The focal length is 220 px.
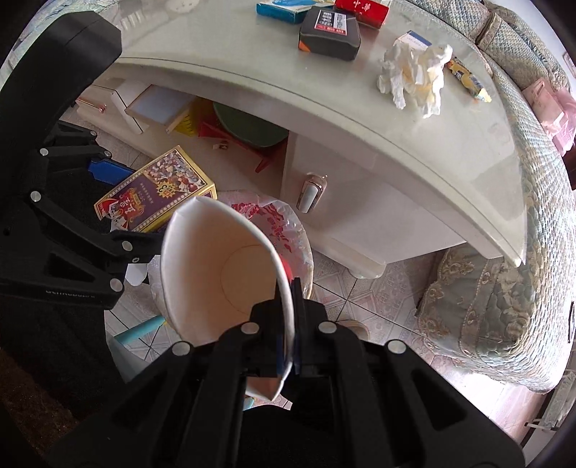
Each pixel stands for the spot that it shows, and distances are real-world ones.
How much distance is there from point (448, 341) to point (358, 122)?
0.453 meters

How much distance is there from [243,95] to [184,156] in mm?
67

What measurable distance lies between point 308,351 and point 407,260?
2.064ft

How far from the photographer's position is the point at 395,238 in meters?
0.326

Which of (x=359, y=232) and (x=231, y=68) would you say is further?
(x=359, y=232)

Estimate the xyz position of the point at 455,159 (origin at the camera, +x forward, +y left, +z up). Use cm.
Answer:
(13.4, -13.4, 5.7)

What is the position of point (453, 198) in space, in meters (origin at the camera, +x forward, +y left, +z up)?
(0.130, -0.122, 0.024)

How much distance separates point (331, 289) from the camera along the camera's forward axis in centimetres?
55.3

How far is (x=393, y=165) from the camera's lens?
0.140 meters

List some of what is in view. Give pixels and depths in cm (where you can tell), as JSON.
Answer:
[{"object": "quilted sofa", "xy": [532, 201]}, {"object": "black box", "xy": [329, 32]}, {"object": "crumpled white tissue", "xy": [413, 79], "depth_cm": 11.1}, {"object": "squashed red paper cup", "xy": [223, 266]}, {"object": "blue box", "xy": [284, 9]}, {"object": "yellow wrapper", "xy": [468, 79]}]

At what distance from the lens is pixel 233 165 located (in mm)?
503

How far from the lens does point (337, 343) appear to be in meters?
0.067

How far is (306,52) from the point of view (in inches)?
5.81

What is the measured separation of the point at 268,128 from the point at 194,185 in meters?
0.422

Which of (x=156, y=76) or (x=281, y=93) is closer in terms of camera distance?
(x=281, y=93)

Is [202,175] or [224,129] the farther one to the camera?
[224,129]

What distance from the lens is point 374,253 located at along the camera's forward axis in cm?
42.7

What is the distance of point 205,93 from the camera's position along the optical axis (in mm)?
165
